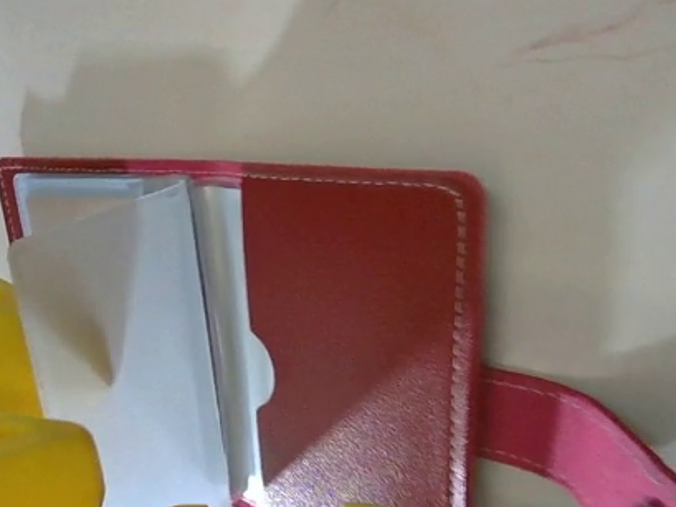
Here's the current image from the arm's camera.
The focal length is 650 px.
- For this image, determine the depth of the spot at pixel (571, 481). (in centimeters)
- roughly 12.8 cm
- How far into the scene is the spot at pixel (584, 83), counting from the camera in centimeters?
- roughly 11.4 cm
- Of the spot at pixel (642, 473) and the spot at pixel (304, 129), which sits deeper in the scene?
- the spot at pixel (304, 129)
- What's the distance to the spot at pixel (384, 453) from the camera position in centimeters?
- roughly 14.7 cm
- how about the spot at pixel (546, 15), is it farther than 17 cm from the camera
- no
